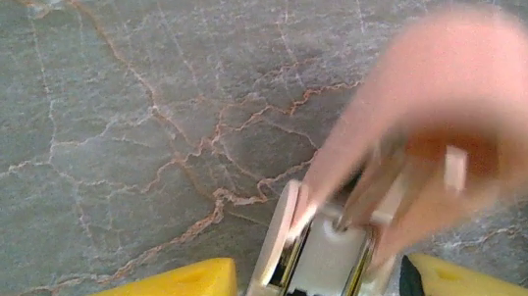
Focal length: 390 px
Operator: how do i move the hand so it points straight at the pale pink stapler at column 324, row 262, left/right and up/down
Measure in centimeters.
Robot: 0.2 centimeters right; 0.7 centimeters up
